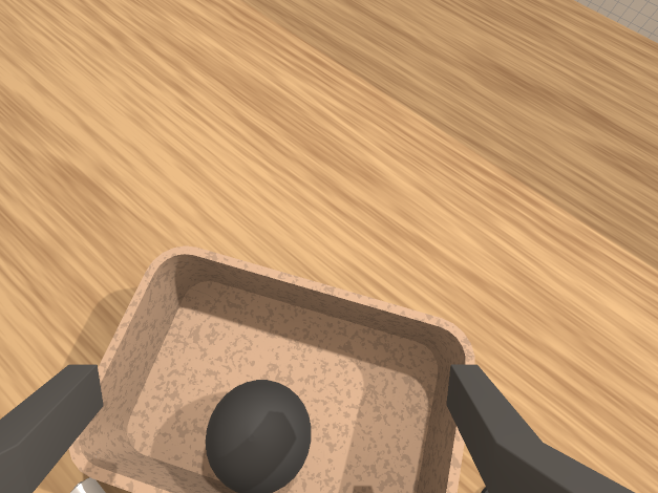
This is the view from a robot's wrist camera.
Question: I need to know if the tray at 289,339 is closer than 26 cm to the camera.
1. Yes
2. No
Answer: 1. Yes

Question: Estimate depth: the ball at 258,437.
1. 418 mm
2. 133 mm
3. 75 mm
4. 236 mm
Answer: 2. 133 mm

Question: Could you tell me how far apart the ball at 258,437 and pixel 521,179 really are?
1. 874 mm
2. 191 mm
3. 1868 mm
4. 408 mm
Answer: 2. 191 mm

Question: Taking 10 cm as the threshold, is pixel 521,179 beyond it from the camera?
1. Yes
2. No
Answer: 1. Yes

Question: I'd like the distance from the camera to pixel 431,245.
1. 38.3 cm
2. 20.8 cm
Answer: 2. 20.8 cm

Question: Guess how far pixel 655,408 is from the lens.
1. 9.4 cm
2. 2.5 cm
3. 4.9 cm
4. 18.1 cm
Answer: 4. 18.1 cm

